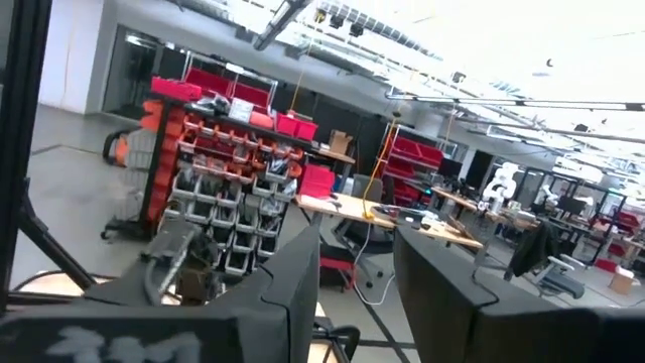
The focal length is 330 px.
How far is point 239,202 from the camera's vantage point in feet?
7.670

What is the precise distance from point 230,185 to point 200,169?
8.91 inches

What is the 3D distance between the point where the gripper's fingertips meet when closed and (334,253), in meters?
2.824

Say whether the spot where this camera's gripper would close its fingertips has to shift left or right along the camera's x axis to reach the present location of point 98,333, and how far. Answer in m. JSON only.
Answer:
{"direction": "left", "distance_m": 0.035}

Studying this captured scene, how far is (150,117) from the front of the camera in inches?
99.00

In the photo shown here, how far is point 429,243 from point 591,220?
612.1cm

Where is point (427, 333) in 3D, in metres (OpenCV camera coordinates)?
(0.025, 0.036, 0.079)

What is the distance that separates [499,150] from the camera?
5.445 m

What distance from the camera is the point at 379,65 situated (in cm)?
528.7

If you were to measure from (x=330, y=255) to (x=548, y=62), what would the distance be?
3.997 meters

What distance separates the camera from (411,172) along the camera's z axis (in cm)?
543.5

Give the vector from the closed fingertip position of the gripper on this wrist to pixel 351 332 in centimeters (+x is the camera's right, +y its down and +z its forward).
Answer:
(6.3, 38.2, 77.1)

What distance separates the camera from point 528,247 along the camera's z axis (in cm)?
357.4

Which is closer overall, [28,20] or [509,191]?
[28,20]

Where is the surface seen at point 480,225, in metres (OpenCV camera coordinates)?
(1.799, 0.482, 3.758)

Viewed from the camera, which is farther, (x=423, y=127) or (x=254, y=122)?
(x=423, y=127)

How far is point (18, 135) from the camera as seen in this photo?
0.559 meters

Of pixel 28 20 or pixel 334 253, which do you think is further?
pixel 334 253

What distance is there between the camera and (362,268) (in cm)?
330.7

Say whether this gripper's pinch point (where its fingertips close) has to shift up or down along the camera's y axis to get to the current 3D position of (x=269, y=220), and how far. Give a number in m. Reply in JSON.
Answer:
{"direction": "down", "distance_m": 0.252}

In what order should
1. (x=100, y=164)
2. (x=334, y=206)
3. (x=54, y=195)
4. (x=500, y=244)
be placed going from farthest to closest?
(x=500, y=244) → (x=100, y=164) → (x=54, y=195) → (x=334, y=206)

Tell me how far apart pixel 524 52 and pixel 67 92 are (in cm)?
661.1

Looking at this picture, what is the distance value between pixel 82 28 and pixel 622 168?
8.184 m

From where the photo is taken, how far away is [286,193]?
2372 millimetres

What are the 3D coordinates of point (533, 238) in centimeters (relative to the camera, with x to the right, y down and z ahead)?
(228.3, 59.8, 354.1)

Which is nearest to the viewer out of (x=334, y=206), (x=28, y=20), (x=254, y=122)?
(x=28, y=20)

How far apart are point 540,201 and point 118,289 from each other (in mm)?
6016
